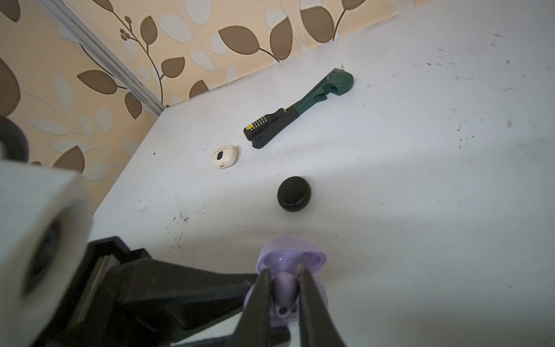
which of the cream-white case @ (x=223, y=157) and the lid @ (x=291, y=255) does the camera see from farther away cream-white case
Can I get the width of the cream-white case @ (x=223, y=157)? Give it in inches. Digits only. 2.1
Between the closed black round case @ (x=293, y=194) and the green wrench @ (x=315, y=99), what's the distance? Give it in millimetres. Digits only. 203
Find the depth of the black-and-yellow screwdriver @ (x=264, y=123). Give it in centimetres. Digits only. 38.1
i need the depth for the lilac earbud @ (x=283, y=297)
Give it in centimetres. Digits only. 8.7
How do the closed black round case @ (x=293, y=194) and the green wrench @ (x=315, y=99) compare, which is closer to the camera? closed black round case
